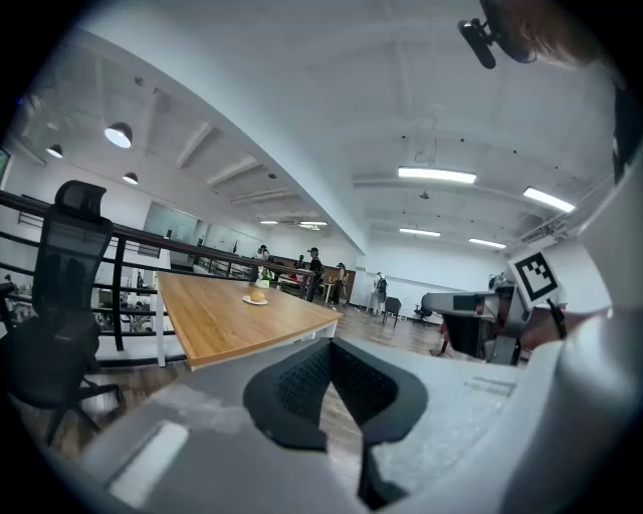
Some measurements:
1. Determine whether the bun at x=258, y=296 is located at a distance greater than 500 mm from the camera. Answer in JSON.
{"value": true}
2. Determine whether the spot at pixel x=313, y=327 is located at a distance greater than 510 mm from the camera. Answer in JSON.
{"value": true}
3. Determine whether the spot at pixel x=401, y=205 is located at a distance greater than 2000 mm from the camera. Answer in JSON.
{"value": true}
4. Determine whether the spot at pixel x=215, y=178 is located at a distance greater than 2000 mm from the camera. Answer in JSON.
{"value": true}
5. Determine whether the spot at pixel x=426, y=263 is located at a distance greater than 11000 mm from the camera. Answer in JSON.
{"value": false}
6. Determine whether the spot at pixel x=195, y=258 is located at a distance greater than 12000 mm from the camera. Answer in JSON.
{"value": false}
